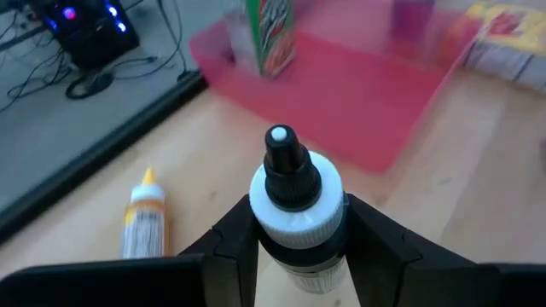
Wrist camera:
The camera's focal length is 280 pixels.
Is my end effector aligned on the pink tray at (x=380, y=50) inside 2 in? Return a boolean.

false

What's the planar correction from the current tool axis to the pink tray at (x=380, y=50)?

right by 4.8 in and up by 2.5 in

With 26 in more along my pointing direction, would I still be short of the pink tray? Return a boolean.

false

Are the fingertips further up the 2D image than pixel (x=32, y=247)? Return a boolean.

true

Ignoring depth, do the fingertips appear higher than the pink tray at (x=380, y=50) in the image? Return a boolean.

false

